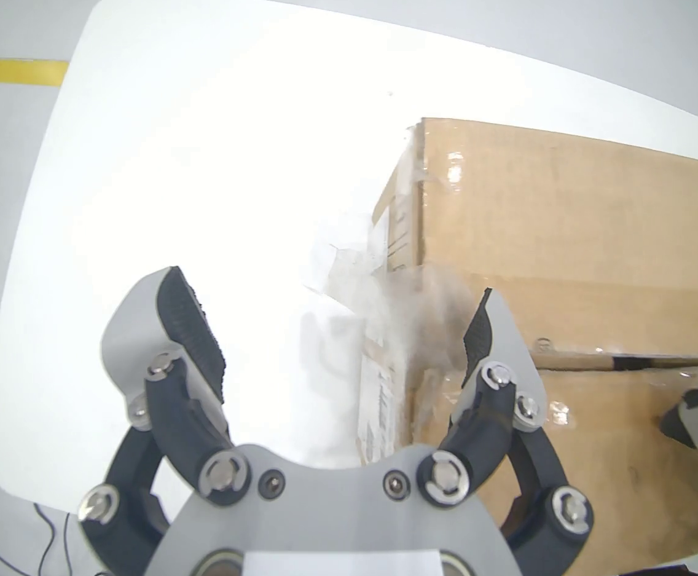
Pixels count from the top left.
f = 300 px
Input: What depth does the camera see the spot at pixel (x=617, y=217) at? Report lengths in m. Format: JSON
Output: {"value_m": 0.158}
Input: distance from camera to the spot at pixel (x=179, y=155)? Report lengths in m. Format: JSON
Output: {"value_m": 0.293}
Input: I'd like to know which is nearer the camera: the spot at pixel (x=510, y=59) or the spot at pixel (x=605, y=258). Format: JSON
Output: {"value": "spot at pixel (x=605, y=258)"}
Input: Between the spot at pixel (x=617, y=217) and the spot at pixel (x=298, y=374), how far is it? Report lengths in m. Format: JSON
Output: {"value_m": 0.274}
Input: Depth estimate for the spot at pixel (x=467, y=417), please. Report lengths in m. Format: JSON
Output: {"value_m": 0.078}
Input: So how far away from us is the spot at pixel (x=298, y=374) in this picture? Report lengths in m. Format: JSON
Output: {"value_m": 0.298}
Input: How far does the camera sit from the spot at pixel (x=491, y=256)? Report lengths in m. Format: JSON
Output: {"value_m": 0.149}
Input: Report the point-to-point distance between the spot at pixel (x=467, y=417) and the spot at pixel (x=491, y=256). Report lengths in m. Format: JSON
Output: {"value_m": 0.096}
